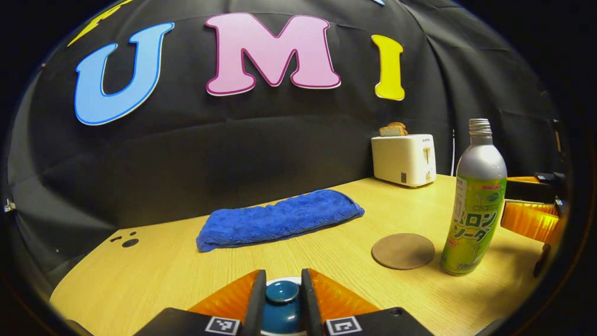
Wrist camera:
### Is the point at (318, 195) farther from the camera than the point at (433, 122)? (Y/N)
N.

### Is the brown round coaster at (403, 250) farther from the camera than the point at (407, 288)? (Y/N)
Y.

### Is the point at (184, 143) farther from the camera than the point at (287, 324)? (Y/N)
Y.

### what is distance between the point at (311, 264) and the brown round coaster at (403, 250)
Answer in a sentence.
The real-world distance between the point at (311, 264) and the brown round coaster at (403, 250) is approximately 0.127 m.

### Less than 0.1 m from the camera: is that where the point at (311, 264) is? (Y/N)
N.

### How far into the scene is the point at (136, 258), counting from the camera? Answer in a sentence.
Looking through the camera, the point at (136, 258) is about 0.226 m away.

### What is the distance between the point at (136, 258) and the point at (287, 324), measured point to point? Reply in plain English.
Straight-line distance, the point at (136, 258) to the point at (287, 324): 0.351 m.

